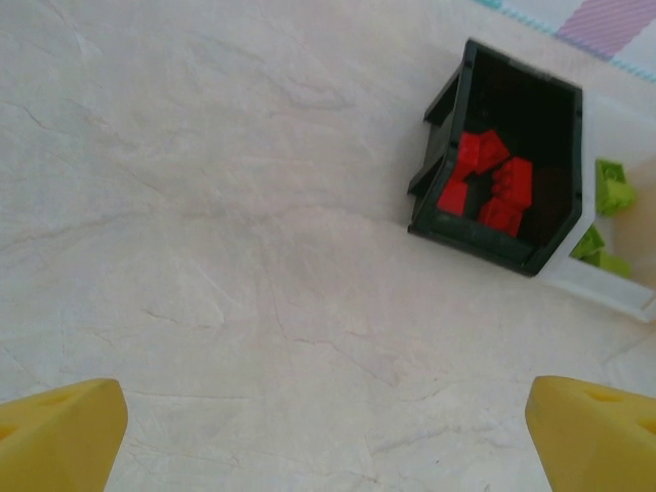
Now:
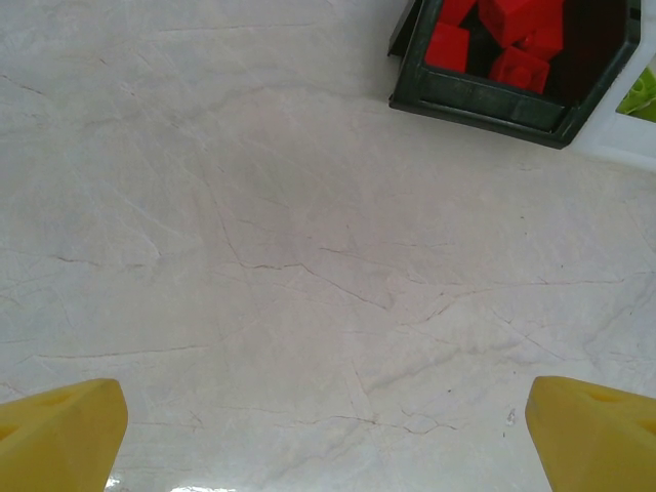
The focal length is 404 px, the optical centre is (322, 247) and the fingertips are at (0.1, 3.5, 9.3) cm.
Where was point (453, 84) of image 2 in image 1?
[454, 222]
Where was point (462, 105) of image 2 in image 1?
[460, 237]
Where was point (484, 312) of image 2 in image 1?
[468, 398]
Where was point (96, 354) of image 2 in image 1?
[165, 393]
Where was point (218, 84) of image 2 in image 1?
[283, 199]
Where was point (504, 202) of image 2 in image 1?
[487, 313]
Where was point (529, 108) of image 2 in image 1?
[507, 245]
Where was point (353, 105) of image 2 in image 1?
[379, 226]
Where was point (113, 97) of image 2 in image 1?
[206, 198]
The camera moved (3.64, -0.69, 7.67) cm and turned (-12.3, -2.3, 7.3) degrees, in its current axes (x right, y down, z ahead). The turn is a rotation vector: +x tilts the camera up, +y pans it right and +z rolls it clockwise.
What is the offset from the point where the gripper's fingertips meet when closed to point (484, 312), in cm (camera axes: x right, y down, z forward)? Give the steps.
In image 1: (468, 398)
Lens distortion: small, but the point shifts too little to triangulate reliably
Estimated depth ≈ 25.9 cm
Right of the camera = (x - centre x) * depth / focal length = (484 - 322) * 25.9 / 404 = 10.4 cm
Down from the camera = (y - centre y) * depth / focal length = (312 - 247) * 25.9 / 404 = 4.2 cm
Offset = (right, down, depth) - fingertips = (10.4, 4.2, 25.9) - (0.1, 3.5, 9.3) = (10.3, 0.7, 16.6) cm
Between the fingers? no
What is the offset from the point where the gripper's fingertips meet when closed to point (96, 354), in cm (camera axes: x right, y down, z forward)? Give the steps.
In image 1: (165, 393)
Lens distortion: small
Without the rotation = (165, 393) rotated by (12.3, 2.3, -7.3) degrees = (205, 316)
Shift in x = 205 - 96 = 109 px
Pixels from centre = 205 - 322 = -117 px
Depth = (focal length * move right - pixels from centre * move ahead) / shift = (404 * 3.64 - (-117) * 7.67) / 109 = (1470.56 - (-897.39)) / 109 = 2367.95 / 109 = 21.7 cm
Right of the camera = (x - centre x) * depth / focal length = (96 - 322) * 21.7 / 404 = -12.1 cm
Down from the camera = (y - centre y) * depth / focal length = (354 - 247) * 21.7 / 404 = 5.7 cm
Offset = (right, down, depth) - fingertips = (-12.1, 5.7, 21.7) - (0.1, 3.5, 9.3) = (-12.2, 2.2, 12.4) cm
Between the fingers? no
